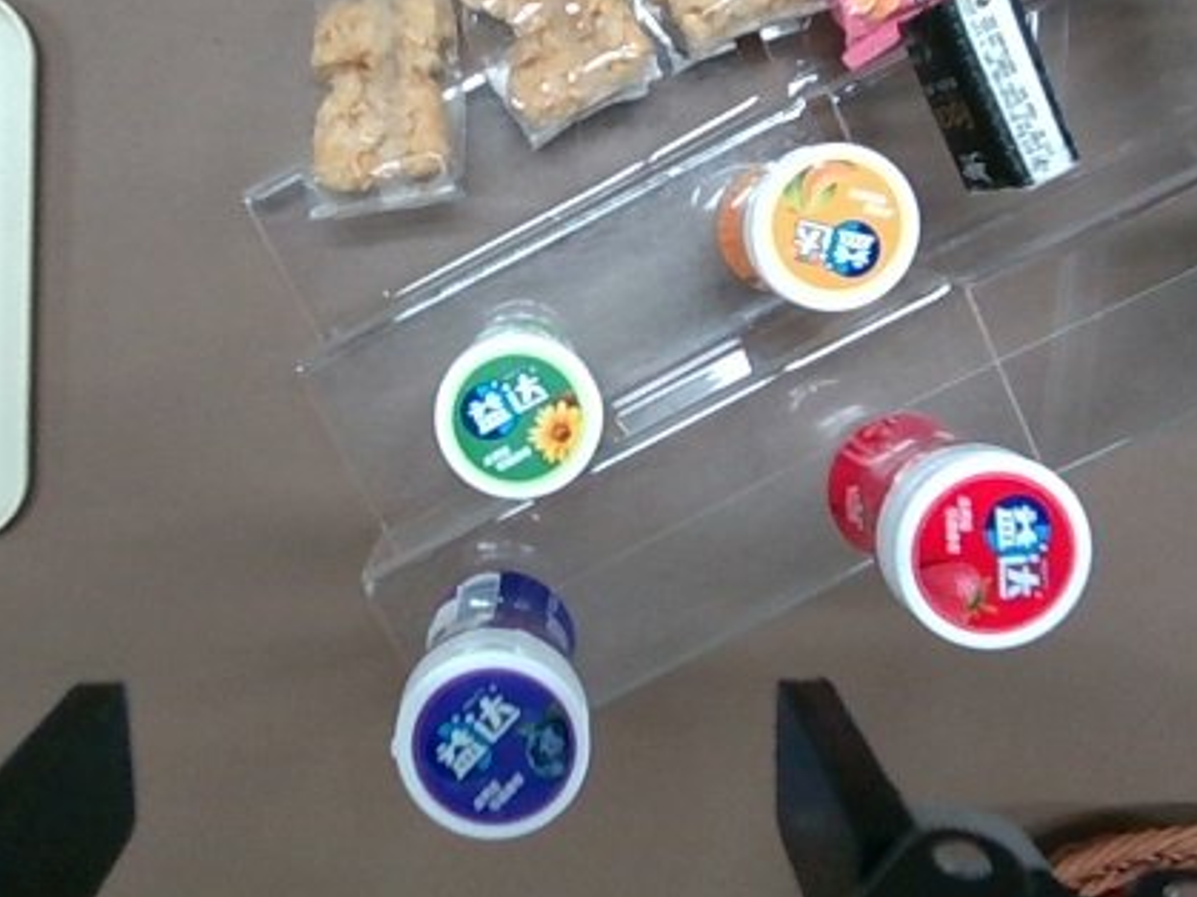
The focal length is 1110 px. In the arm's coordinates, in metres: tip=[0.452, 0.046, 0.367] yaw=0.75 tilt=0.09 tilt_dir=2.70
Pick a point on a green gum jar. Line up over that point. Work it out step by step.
Green gum jar: at (521, 412)
Where the gripper would land: (528, 445)
Error right in the picture ≈ -0.002 m
Error up in the picture ≈ 0.011 m
Picture right, in the arm's axes = (cos(yaw), sin(yaw)) = (cos(0.75), sin(0.75)) = (0.732, 0.682)
Picture up, in the arm's axes = (-sin(yaw), cos(yaw)) = (-0.682, 0.732)
Move = error right × picture right + error up × picture up = -0.002 × (0.732, 0.682) + 0.011 × (-0.682, 0.732) = (-0.009, 0.007) m
Goal = tip + move = (0.452, 0.046) + (-0.009, 0.007) = (0.443, 0.053) m
Length of the move = √((-0.009)² + 0.007²) = 0.011 m
Already lined up (within 0.02 m)? 0.011 < 0.02, so yes
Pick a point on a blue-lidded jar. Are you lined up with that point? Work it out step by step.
Blue-lidded jar: at (495, 724)
Where the gripper would land: (528, 445)
Error right in the picture ≈ -0.007 m
Error up in the picture ≈ -0.066 m
Picture right, in the arm's axes = (cos(yaw), sin(yaw)) = (cos(0.75), sin(0.75)) = (0.732, 0.682)
Picture up, in the arm's axes = (-sin(yaw), cos(yaw)) = (-0.682, 0.732)
Move = error right × picture right + error up × picture up = -0.007 × (0.732, 0.682) + (-0.066) × (-0.682, 0.732) = (0.040, -0.053) m
Goal = tip + move = (0.452, 0.046) + (0.040, -0.053) = (0.492, -0.007) m
Length of the move = √(0.040² + (-0.053)²) = 0.066 m
Lined up (within 0.02 m)? 0.066 ≥ 0.02, so no
